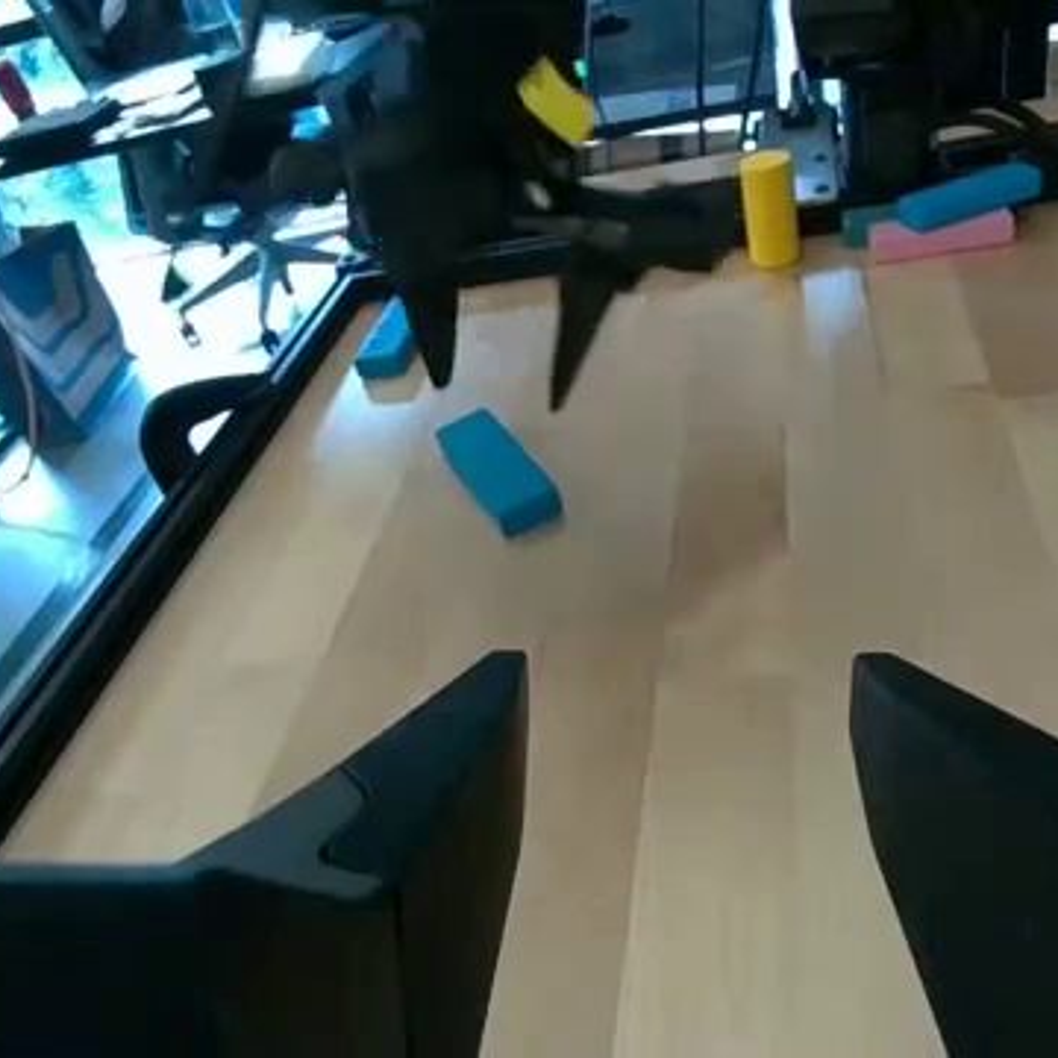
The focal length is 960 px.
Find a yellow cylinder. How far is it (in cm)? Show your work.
Position in the image: (765, 207)
Opposite edges: (765, 151), (774, 268)
Apparent size = sqrt((774 - 765)^2 + (268 - 151)^2) = 117 px
Actual size: about 6.5 cm
Depth = focal length * actual size / apparent size = 960 * 6.5 / 117 = 53.3 cm
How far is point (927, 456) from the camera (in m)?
0.395
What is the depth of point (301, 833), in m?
0.065
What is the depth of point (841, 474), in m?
0.397
